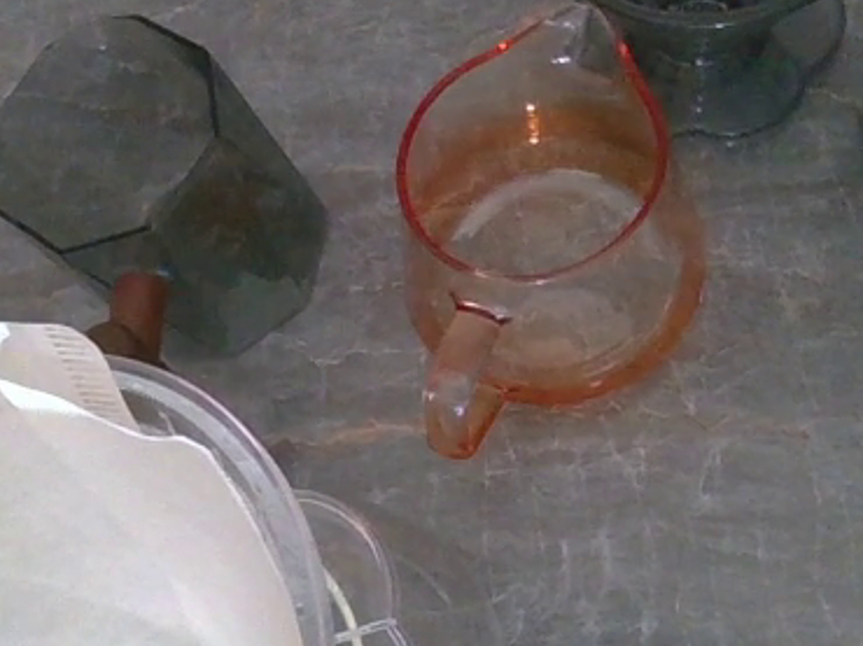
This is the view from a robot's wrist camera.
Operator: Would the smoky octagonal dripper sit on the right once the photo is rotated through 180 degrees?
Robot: yes
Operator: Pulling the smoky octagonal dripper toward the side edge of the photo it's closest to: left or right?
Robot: left
